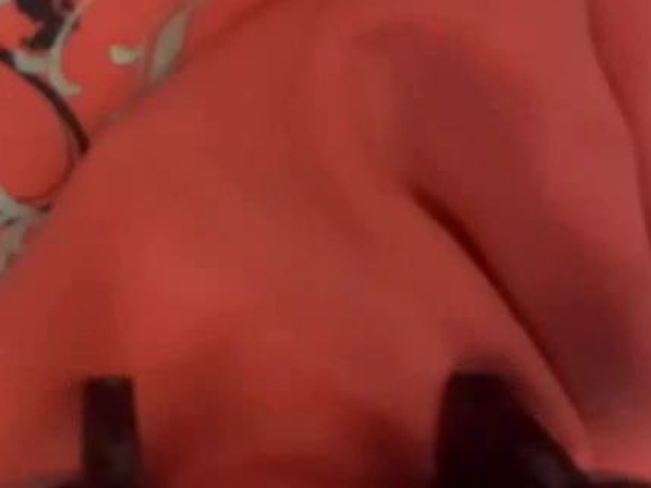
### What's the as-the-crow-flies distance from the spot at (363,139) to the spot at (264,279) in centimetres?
Around 2.4 centimeters

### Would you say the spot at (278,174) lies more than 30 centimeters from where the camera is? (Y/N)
N

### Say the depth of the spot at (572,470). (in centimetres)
Around 14.3 centimeters

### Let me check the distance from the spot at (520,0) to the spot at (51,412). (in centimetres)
Around 8.9 centimeters

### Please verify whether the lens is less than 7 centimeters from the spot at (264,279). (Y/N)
N

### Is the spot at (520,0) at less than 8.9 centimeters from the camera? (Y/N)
N

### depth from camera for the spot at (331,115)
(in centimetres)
Around 16.4 centimeters

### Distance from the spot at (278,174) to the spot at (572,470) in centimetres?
Around 5.6 centimeters

